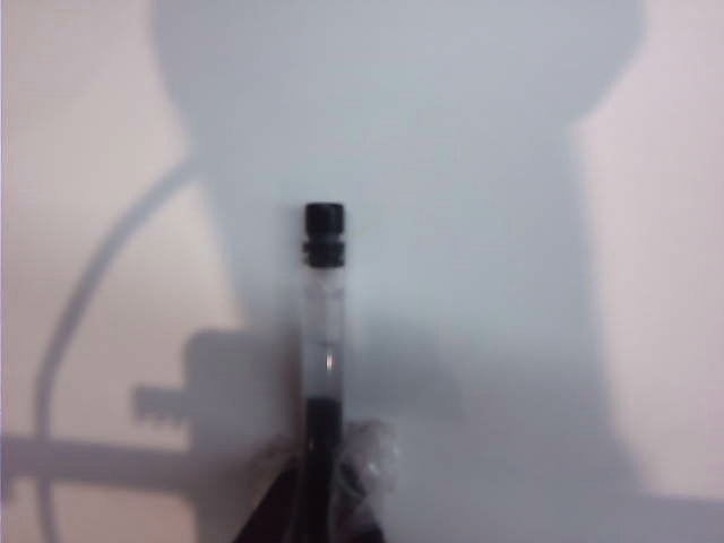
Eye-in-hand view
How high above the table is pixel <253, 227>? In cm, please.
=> 0.0 cm
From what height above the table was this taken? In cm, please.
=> 9.6 cm
